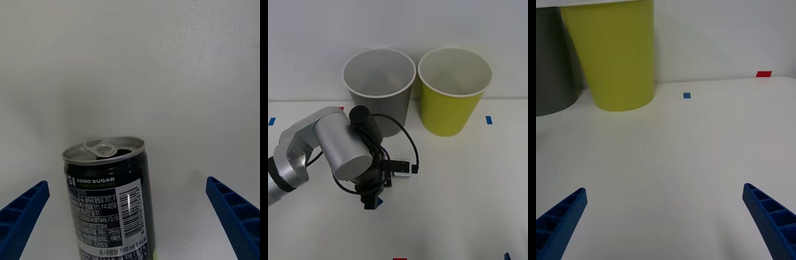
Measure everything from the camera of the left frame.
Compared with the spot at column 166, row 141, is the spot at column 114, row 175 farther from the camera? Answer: no
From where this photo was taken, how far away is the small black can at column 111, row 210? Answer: approx. 0.117 metres
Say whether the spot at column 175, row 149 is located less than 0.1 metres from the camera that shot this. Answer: no
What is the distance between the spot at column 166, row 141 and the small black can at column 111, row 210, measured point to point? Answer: approx. 0.066 metres
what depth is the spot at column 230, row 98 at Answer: approx. 0.145 metres
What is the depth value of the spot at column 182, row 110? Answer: approx. 0.152 metres
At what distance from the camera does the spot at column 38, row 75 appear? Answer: approx. 0.158 metres
